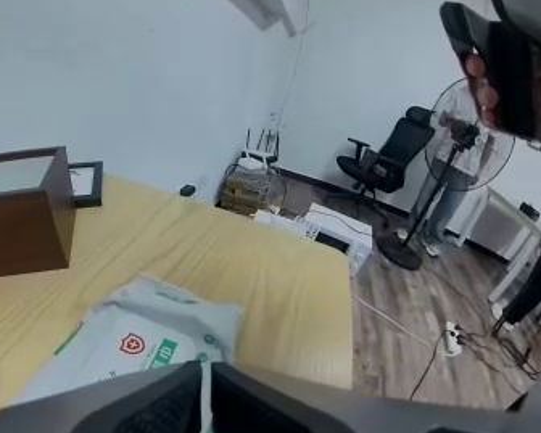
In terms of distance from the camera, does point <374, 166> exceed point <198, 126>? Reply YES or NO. YES.
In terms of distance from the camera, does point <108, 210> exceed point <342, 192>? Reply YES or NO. NO.
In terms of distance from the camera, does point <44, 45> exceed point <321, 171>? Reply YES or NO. NO.
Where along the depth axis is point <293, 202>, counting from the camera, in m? I'd estimate 2.36m.
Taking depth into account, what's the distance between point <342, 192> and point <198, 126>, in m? Roughly 1.96m in a straight line.
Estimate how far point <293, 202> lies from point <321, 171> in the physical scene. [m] 0.65m
